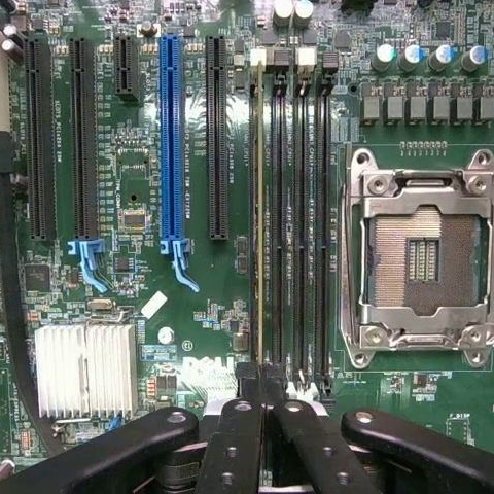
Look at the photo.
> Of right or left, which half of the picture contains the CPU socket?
right
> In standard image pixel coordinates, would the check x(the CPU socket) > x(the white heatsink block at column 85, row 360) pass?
yes
